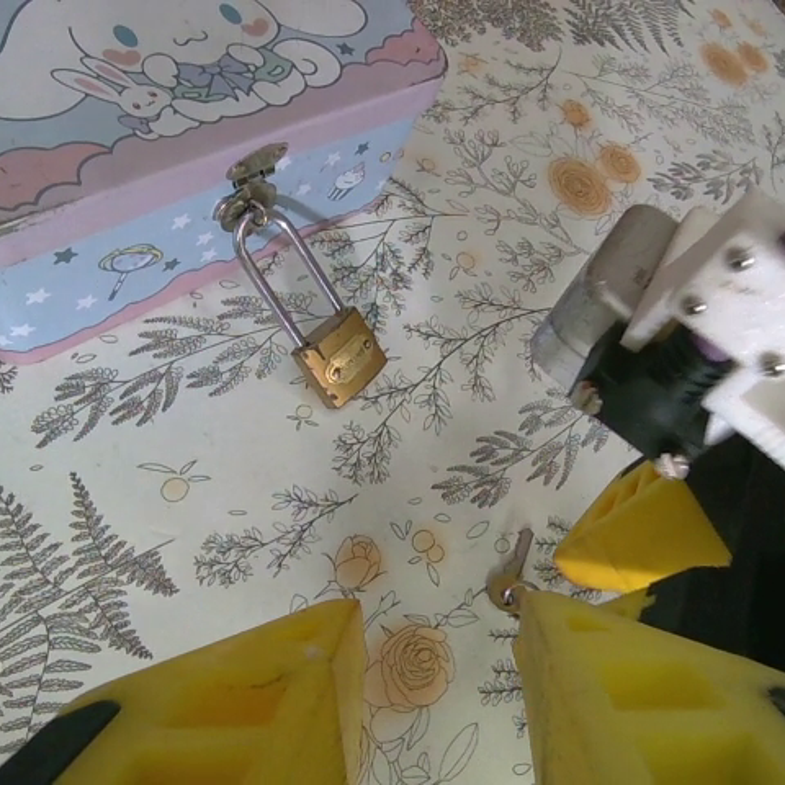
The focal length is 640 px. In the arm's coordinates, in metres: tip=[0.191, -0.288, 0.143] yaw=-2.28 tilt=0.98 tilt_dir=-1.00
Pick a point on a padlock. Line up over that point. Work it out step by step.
Padlock: pixel (339, 358)
Going straight down, the gripper lands at: (285, 675)
Offset right in the image ≈ 0.006 m
Offset up in the image ≈ 0.103 m
Image right, in the arm's axes = (cos(yaw), sin(yaw)) = (cos(-2.28), sin(-2.28)) = (-0.651, -0.759)
Image up, in the arm's axes = (-sin(yaw), cos(yaw)) = (0.759, -0.651)
Move = offset right · image right + offset up · image up = 0.006 · (-0.651, -0.759) + 0.103 · (0.759, -0.651) = (0.074, -0.072) m
Goal = tip + move = (0.191, -0.288) + (0.074, -0.072) = (0.265, -0.360) m
Length of the move = √(0.074² + (-0.072)²) = 0.103 m
Lined up already (within 0.02 m)? 0.103 ≥ 0.02, so no
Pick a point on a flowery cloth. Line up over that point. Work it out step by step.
Flowery cloth: pixel (121, 502)
Going straight down, the gripper lands at: (285, 675)
Offset right in the image ≈ -0.055 m
Offset up in the image ≈ 0.049 m
Image right, in the arm's axes = (cos(yaw), sin(yaw)) = (cos(-2.28), sin(-2.28)) = (-0.651, -0.759)
Image up, in the arm's axes = (-sin(yaw), cos(yaw)) = (0.759, -0.651)
Move = offset right · image right + offset up · image up = -0.055 · (-0.651, -0.759) + 0.049 · (0.759, -0.651) = (0.073, 0.010) m
Goal = tip + move = (0.191, -0.288) + (0.073, 0.010) = (0.264, -0.278) m
Length of the move = √(0.073² + 0.010²) = 0.074 m
Lined up already (within 0.02 m)? 0.074 ≥ 0.02, so no
